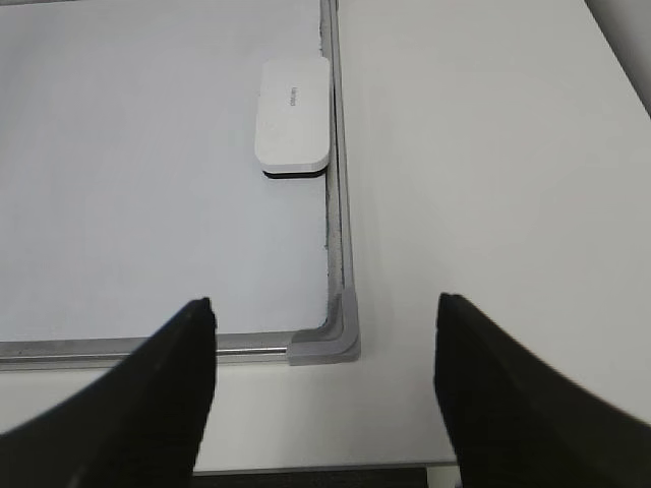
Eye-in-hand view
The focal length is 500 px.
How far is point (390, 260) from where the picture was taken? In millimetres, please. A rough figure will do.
362 mm
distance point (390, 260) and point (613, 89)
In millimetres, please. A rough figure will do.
274 mm
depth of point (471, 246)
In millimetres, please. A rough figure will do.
366 mm
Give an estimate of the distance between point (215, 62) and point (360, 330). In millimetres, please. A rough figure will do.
306 mm
